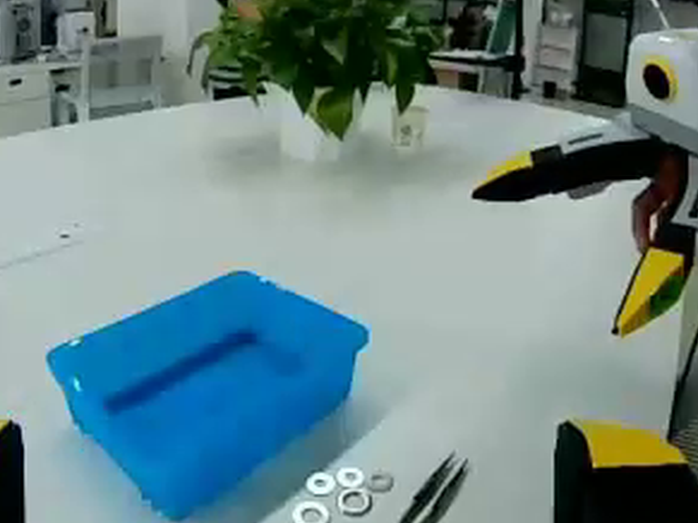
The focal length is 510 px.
The depth of the surface at <267, 63> is 0.71 m.
The depth of the surface at <389, 41> is 0.69 m.
The depth of the surface at <85, 27> is 2.90 m.
The depth of the surface at <653, 370> is 0.37 m.
The depth of the surface at <404, 226> is 0.62 m.
The depth of the surface at <545, 77> is 5.65 m.
